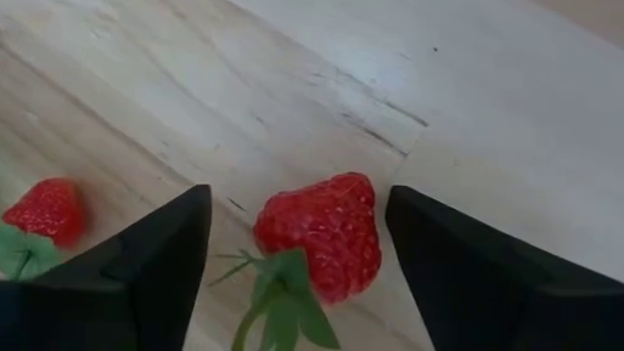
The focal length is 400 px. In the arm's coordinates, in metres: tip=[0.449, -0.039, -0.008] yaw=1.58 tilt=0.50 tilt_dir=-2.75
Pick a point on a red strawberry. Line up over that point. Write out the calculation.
Red strawberry: pixel (319, 232)
Going straight down, the gripper lands at: (303, 203)
Offset right in the image ~ 0.005 m
Offset up in the image ~ -0.005 m
Image right, in the arm's axes = (cos(yaw), sin(yaw)) = (cos(1.58), sin(1.58)) = (-0.009, 1.000)
Image up, in the arm's axes = (-sin(yaw), cos(yaw)) = (-1.000, -0.009)
Move = offset right * image right + offset up * image up = 0.005 * (-0.009, 1.000) + (-0.005) * (-1.000, -0.009) = (0.005, 0.005) m
Goal = tip + move = (0.449, -0.039) + (0.005, 0.005) = (0.454, -0.034) m
Length of the move = sqrt(0.005**2 + 0.005**2) = 0.007 m
Lined up to begin with (within 0.02 m)? 0.007 < 0.02, so yes
